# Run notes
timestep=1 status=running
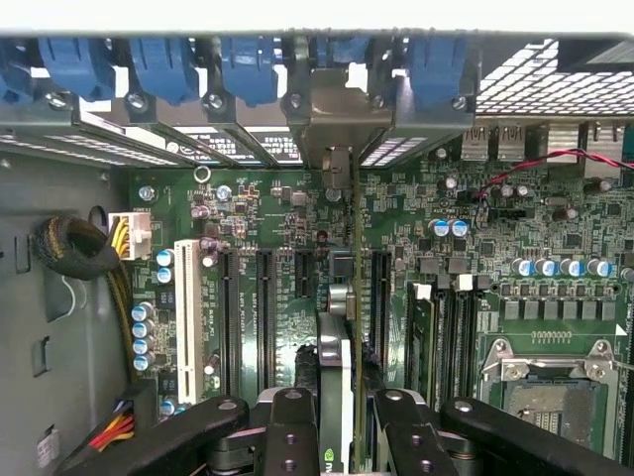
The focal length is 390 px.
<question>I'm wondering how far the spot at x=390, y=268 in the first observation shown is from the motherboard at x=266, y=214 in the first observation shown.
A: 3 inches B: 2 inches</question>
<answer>A</answer>
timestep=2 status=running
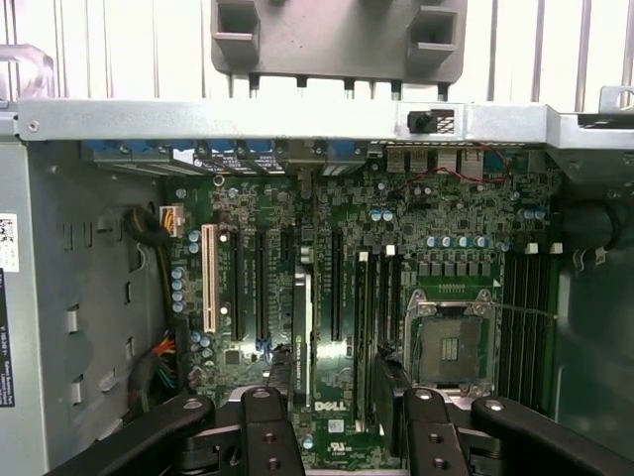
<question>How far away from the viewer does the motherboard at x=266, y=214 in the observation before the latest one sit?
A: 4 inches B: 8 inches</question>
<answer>B</answer>
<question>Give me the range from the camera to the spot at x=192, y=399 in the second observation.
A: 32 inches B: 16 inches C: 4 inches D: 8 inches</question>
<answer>C</answer>
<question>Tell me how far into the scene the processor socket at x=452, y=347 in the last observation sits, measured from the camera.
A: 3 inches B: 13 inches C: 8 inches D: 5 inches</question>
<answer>B</answer>
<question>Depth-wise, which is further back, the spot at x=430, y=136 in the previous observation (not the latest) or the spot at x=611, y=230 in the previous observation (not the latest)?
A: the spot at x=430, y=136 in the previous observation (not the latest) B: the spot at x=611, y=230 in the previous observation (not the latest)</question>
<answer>B</answer>
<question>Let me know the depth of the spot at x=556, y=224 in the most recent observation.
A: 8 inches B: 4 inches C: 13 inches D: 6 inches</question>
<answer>C</answer>
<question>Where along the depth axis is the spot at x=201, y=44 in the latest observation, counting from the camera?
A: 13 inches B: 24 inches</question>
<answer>A</answer>
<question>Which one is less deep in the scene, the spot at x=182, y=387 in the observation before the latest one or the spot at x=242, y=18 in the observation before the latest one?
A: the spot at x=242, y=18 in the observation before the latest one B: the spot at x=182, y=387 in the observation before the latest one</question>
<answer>A</answer>
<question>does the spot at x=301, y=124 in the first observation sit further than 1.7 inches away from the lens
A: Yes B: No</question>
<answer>A</answer>
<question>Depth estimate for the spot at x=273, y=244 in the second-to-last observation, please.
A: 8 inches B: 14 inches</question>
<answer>A</answer>
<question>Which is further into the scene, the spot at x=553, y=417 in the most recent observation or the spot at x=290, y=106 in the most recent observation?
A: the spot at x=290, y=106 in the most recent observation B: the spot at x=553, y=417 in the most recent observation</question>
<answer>B</answer>
